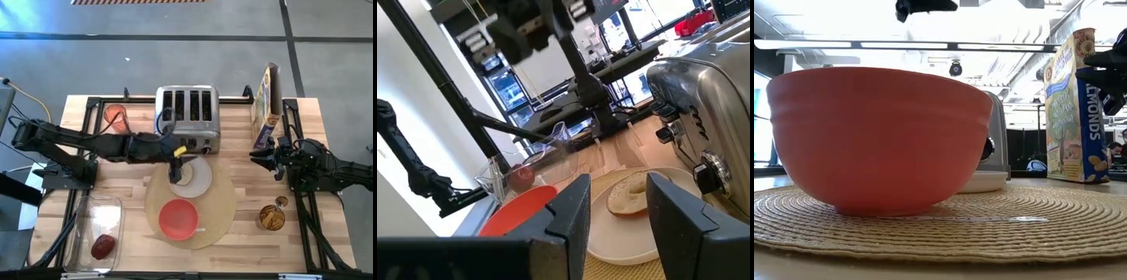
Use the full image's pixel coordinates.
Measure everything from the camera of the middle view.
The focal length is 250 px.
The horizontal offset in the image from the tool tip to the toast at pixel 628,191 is 4 cm to the right.
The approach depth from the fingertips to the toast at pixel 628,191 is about 26 cm.
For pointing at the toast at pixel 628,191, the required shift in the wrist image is down.
